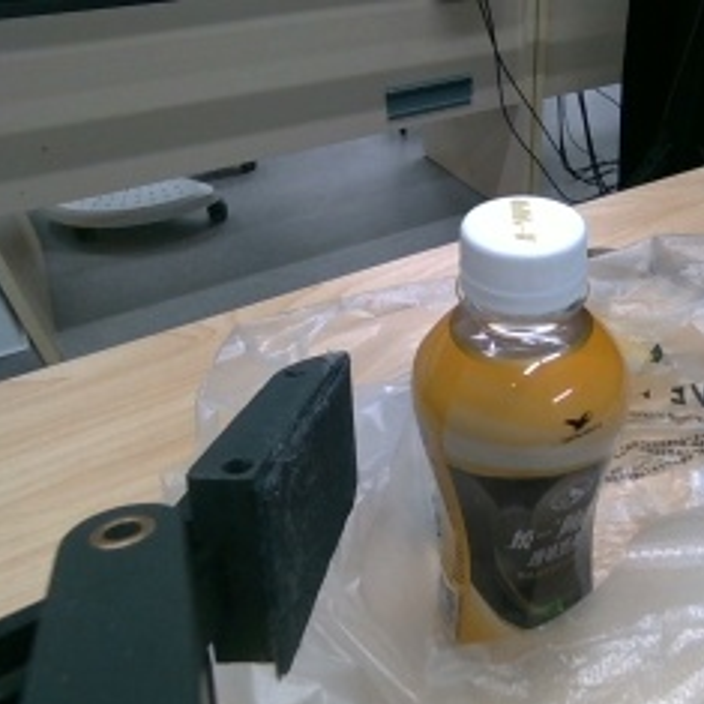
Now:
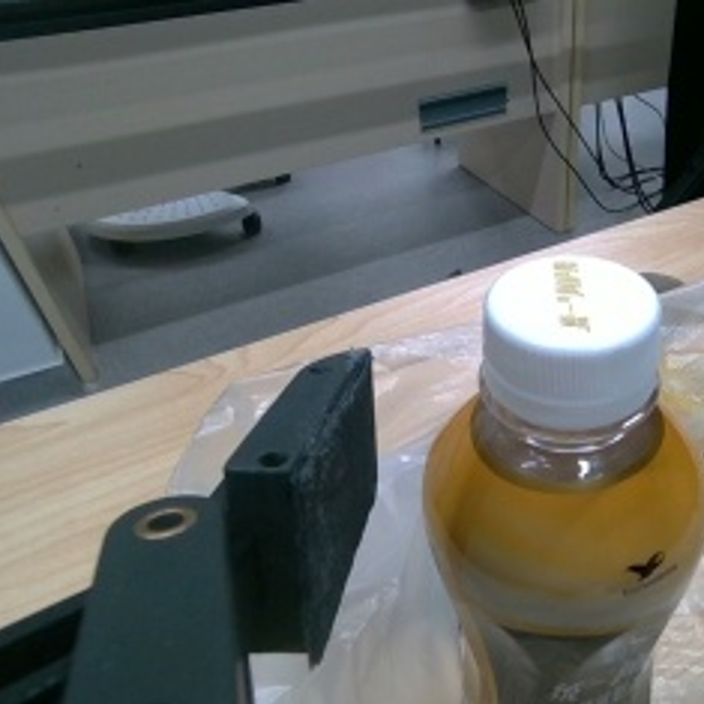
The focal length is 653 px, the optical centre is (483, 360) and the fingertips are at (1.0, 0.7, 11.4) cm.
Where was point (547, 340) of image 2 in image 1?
[506, 248]
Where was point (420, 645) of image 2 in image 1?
[406, 535]
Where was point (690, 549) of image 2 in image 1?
[613, 416]
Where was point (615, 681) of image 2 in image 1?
[560, 534]
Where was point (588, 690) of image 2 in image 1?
[540, 539]
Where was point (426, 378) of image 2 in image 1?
[405, 327]
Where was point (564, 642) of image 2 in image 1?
[520, 482]
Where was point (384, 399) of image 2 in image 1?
[369, 344]
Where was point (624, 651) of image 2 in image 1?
[566, 501]
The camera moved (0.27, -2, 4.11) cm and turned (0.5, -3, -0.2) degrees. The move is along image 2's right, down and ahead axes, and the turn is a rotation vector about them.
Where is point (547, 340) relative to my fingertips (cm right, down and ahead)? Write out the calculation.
Same point in image 1: (506, 248)
Lens distortion: small
With the camera's turn undone = (506, 248) rotated by (-0.5, 3, 0.2) degrees = (541, 254)
Shift in y = 254 − 340 = -86 px
Pixels from centre = 254 − 360 = -106 px
Depth = (focal length × move down − pixels from centre × move ahead) / shift = (653 × (-2) − (-106) × 4.11) / (-86) = (-1306 − (-435.66)) / (-86) = -870.34 / (-86) = 10.1 cm
Right of the camera = (x − centre x) × depth / focal length = (547 − 483) × 10.1 / 653 = 1.0 cm
Down from the camera = (y − centre y) × depth / focal length = (340 − 360) × 10.1 / 653 = -0.3 cm
Offset = (right, down, depth) − fingertips = (1.0, -0.3, 10.1) − (1.0, 0.7, 11.4) = (0.0, -1.0, -1.3) cm
Would closing now pinch that exact spot? maybe
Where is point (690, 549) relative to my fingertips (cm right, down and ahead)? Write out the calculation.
Same point in image 1: (613, 416)
Lens distortion: small
With the camera's turn undone = (613, 416) rotated by (-0.5, 3, 0.2) degrees = (649, 423)
Shift in y = 423 − 549 = -126 px
Pixels from centre = 423 − 360 = 63 px
Depth = (focal length × move down − pixels from centre × move ahead) / shift = (653 × (-2) − 63 × 4.11) / (-126) = (-1306 − 258.93) / (-126) = -1564.93 / (-126) = 12.4 cm
Right of the camera = (x − centre x) × depth / focal length = (690 − 483) × 12.4 / 653 = 3.9 cm
Down from the camera = (y − centre y) × depth / focal length = (549 − 360) × 12.4 / 653 = 3.6 cm
Offset = (right, down, depth) − fingertips = (3.9, 3.6, 12.4) − (1.0, 0.7, 11.4) = (2.9, 2.9, 1.0) cm
Would closing now pinch that exact spot? no
